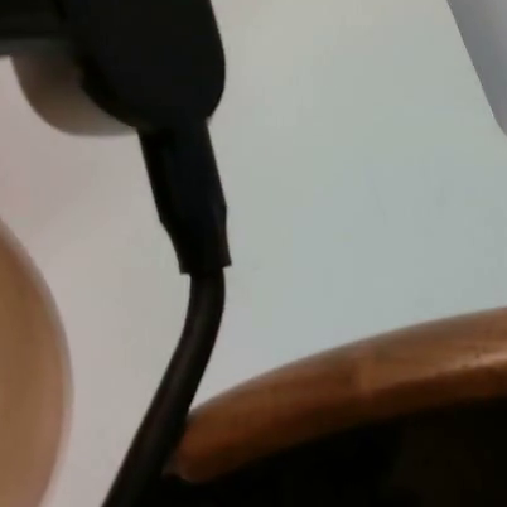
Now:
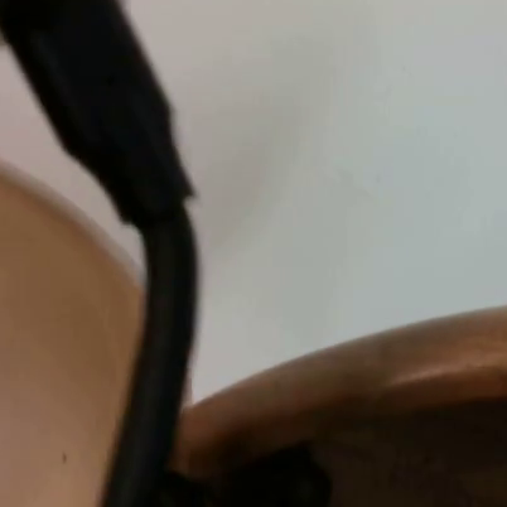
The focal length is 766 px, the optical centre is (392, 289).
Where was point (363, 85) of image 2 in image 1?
[271, 196]
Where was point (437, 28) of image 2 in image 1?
[339, 164]
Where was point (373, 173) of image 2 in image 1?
[263, 272]
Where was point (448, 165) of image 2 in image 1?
[326, 280]
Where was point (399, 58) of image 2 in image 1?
[304, 181]
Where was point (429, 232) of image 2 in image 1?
[299, 334]
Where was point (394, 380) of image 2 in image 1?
moved
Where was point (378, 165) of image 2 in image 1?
[269, 266]
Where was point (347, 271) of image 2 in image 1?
[222, 353]
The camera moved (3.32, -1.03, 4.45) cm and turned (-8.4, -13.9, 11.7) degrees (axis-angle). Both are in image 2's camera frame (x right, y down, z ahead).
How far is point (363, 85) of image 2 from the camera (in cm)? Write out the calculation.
Same point in image 1: (271, 196)
Lens distortion: small
With the camera's turn undone = (271, 196) rotated by (8.4, 13.9, -11.7) degrees = (428, 89)
Shift in x = 428 − 363 = 65 px
Pixels from centre = 428 − 392 = 36 px
Depth = (focal length × move right − pixels from centre × move ahead) ÷ shift = (766 × 3.32 − 36 × 4.45) ÷ 65 = (2543.12 − 160.2) ÷ 65 = 2382.92 ÷ 65 = 36.7 cm
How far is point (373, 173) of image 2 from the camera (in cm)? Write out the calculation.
Same point in image 1: (263, 272)
Lens distortion: small
With the camera's turn undone = (263, 272) rotated by (8.4, 13.9, -11.7) degrees = (436, 167)
Shift in x = 436 − 373 = 63 px
Pixels from centre = 436 − 392 = 44 px
Depth = (focal length × move right − pixels from centre × move ahead) ÷ shift = (766 × 3.32 − 44 × 4.45) ÷ 63 = (2543.12 − 195.8) ÷ 63 = 2347.32 ÷ 63 = 37.3 cm
